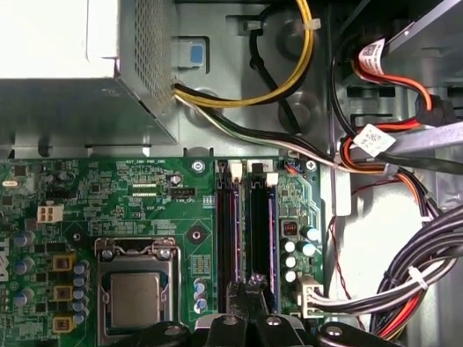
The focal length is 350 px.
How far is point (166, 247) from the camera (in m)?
0.218
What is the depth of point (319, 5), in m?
0.239
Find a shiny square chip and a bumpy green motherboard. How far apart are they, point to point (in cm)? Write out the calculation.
Shiny square chip: pixel (134, 299), depth ≈ 21.2 cm
Bumpy green motherboard: pixel (74, 200), depth ≈ 22.0 cm
Offset in the image plane ≈ 7.1 cm
Depth offset = 22.0 − 21.2 = 0.8 cm
Total distance = √(offset in the image plane² + depth offset²) = √(7.1² + 0.8²) = 7.1 cm
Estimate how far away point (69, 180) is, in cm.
22.0
